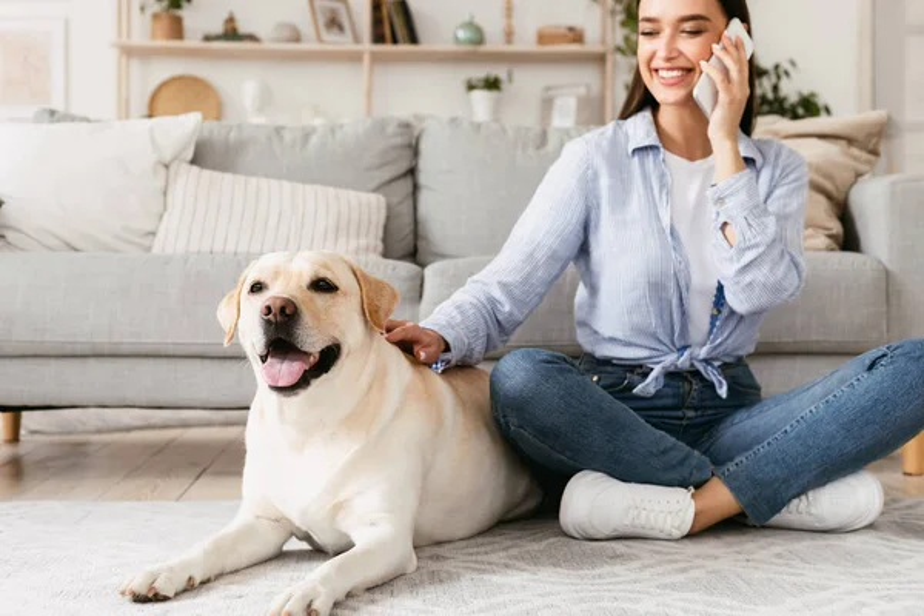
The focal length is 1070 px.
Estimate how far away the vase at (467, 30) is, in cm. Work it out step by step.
Opposite edges: (453, 34), (484, 34)
Real span: about 14.6 cm
Span in the image = 484 - 453 = 31 px
Distance = focal length * real span / span in the image = 1070 * 14.6 / 31 = 503.9 cm
